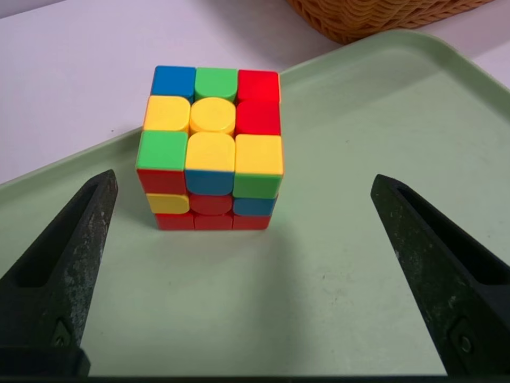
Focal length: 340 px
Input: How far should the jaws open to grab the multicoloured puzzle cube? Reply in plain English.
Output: The real-world width of the multicoloured puzzle cube is close to 0.055 metres.
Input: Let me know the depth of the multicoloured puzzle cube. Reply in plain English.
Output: In camera coordinates, the multicoloured puzzle cube has a depth of 0.132 metres.
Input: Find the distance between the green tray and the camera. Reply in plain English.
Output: In this image, the depth of the green tray is roughly 0.166 metres.
